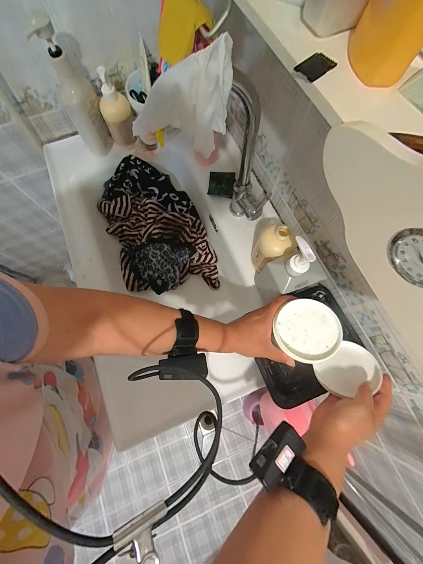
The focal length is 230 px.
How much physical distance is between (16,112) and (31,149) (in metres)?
0.105

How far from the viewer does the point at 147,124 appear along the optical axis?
13.41 inches

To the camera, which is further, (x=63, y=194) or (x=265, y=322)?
(x=63, y=194)

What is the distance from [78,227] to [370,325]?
72.1 cm

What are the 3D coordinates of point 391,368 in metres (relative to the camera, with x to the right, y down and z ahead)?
(0.300, 0.144, 0.401)

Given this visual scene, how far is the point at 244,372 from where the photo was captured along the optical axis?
0.478 m

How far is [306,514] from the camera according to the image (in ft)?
0.853

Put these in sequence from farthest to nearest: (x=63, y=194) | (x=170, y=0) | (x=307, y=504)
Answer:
1. (x=63, y=194)
2. (x=170, y=0)
3. (x=307, y=504)

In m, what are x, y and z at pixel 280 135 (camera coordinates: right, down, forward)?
(0.129, -0.278, 0.428)

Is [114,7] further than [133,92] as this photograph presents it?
No

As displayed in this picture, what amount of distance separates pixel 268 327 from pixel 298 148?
312 mm

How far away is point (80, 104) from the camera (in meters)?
0.518

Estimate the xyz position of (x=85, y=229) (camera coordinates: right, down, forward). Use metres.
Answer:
(-0.358, -0.149, 0.630)

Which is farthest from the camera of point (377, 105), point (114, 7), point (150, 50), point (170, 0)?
point (150, 50)

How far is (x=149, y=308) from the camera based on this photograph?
332mm

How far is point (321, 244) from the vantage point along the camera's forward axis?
44.1 centimetres

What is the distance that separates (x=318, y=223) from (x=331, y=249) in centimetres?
5.3

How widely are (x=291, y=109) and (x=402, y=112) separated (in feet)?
0.731

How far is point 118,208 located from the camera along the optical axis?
2.149 feet

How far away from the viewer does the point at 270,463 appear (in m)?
0.279

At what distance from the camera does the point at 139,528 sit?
17.1 cm

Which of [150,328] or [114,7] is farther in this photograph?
[114,7]

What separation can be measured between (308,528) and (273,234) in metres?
0.387
